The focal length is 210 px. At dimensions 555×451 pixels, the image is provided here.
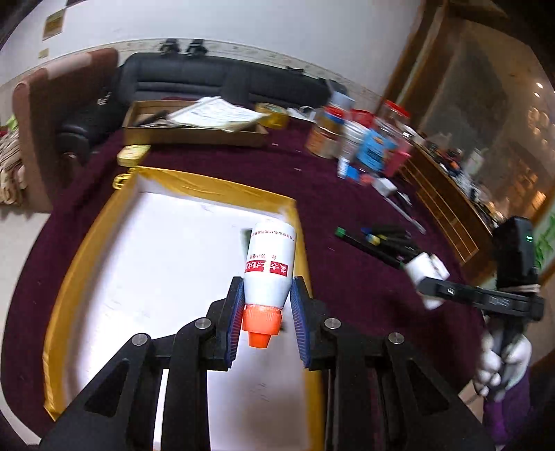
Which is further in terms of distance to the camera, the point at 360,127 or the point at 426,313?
the point at 360,127

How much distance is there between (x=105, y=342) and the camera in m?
0.134

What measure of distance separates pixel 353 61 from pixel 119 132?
6.040 feet

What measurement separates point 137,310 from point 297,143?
53.3cm

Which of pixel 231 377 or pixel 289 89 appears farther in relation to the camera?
pixel 289 89

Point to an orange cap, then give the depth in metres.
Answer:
(263, 320), 0.095 metres

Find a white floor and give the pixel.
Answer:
(23, 246)

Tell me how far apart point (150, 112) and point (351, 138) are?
1.748 feet

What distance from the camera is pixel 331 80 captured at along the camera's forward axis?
137.4 cm

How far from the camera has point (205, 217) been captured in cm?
27.5

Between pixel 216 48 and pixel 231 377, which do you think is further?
pixel 216 48

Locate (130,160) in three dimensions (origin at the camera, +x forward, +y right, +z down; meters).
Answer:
(0.294, -0.228, -0.113)

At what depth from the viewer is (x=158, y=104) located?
429 millimetres

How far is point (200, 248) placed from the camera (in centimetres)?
24.1

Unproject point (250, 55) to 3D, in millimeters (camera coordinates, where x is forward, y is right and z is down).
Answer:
(1232, -120, -1309)

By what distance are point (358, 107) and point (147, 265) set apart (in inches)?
81.90

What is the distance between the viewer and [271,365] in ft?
0.573

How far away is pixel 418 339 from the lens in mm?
239

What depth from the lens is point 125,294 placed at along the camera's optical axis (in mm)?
173
